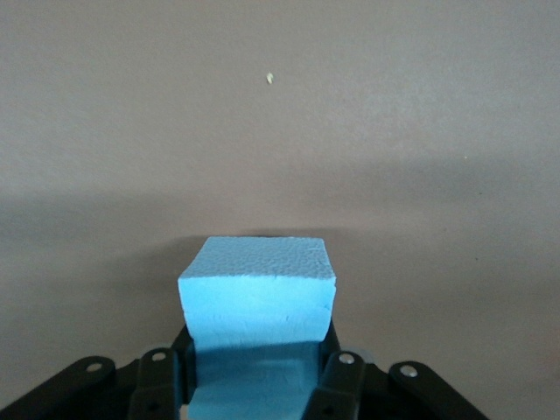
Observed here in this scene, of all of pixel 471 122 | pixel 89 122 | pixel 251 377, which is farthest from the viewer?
pixel 471 122

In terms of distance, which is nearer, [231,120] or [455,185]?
[231,120]

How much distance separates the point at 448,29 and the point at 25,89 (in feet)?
0.80

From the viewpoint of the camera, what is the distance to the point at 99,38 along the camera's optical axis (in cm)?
18.1

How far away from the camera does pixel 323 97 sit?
7.80 inches

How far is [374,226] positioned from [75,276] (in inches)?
7.13

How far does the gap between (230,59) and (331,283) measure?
0.451ft

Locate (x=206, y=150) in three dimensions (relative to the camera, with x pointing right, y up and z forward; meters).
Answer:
(-0.044, 0.037, 0.195)

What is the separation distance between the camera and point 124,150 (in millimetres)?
190

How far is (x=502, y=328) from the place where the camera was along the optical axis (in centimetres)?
23.7

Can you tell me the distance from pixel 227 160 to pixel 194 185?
0.02 m

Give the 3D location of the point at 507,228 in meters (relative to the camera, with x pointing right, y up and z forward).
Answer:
(0.152, -0.010, 0.227)

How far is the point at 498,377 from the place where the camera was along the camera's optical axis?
9.46 inches

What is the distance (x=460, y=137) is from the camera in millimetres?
213

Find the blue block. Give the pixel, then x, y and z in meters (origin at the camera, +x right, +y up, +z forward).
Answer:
(257, 293), at (-0.009, -0.028, 0.121)

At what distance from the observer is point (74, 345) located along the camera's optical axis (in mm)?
201

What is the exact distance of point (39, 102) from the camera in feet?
0.60
